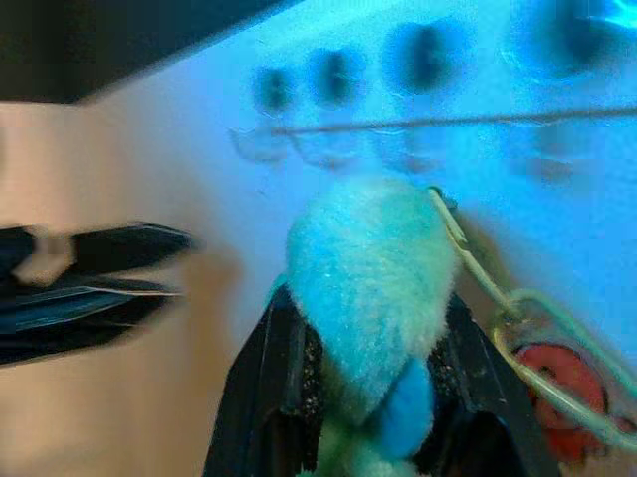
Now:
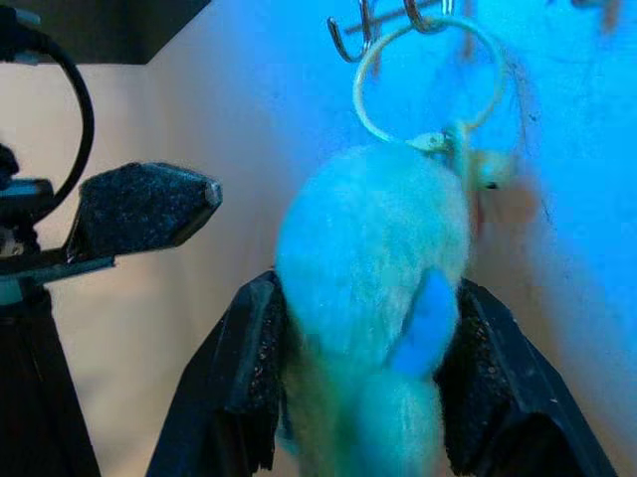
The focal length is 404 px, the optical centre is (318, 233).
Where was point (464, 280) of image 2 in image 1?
on the gripper
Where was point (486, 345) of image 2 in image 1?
on the gripper
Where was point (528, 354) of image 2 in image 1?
on the gripper
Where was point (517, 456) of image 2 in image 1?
on the gripper
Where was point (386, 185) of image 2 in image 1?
moved
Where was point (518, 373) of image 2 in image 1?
on the gripper
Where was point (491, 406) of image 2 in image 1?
on the gripper
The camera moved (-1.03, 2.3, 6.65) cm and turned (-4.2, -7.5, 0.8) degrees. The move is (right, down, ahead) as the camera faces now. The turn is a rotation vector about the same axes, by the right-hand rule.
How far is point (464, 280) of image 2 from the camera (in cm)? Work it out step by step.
Match in image 1: it moves with the camera, so can't triangulate
Depth ≈ 9.0 cm
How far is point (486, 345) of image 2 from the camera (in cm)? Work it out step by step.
Match in image 1: it moves with the camera, so can't triangulate
Depth ≈ 7.4 cm
